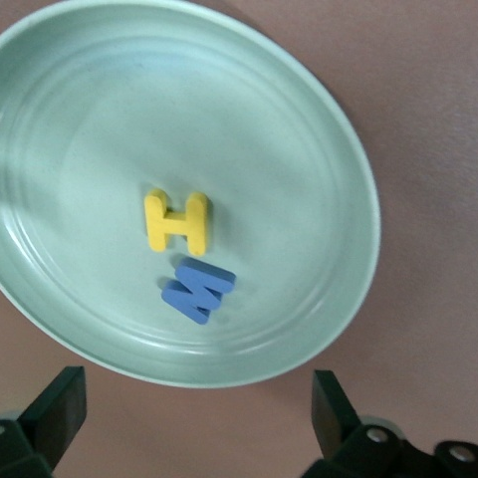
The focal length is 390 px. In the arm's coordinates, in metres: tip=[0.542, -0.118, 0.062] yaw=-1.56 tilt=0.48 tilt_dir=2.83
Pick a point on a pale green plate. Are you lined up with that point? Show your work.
Pale green plate: pixel (32, 110)
Going straight down, the gripper lands at: (221, 303)
Gap right in the picture ~ -0.084 m
Gap up in the picture ~ 0.101 m
Picture right, in the arm's axes = (cos(yaw), sin(yaw)) = (cos(-1.56), sin(-1.56)) = (0.011, -1.000)
Picture up, in the arm's axes = (-sin(yaw), cos(yaw)) = (1.000, 0.011)
Move = gap right * picture right + gap up * picture up = -0.084 * (0.011, -1.000) + 0.101 * (1.000, 0.011) = (0.100, 0.085) m
Target = tip + move = (0.542, -0.118) + (0.100, 0.085) = (0.642, -0.033) m
Length of the move = sqrt(0.100**2 + 0.085**2) = 0.131 m
Lined up (within 0.02 m)? 0.131 >= 0.02, so no
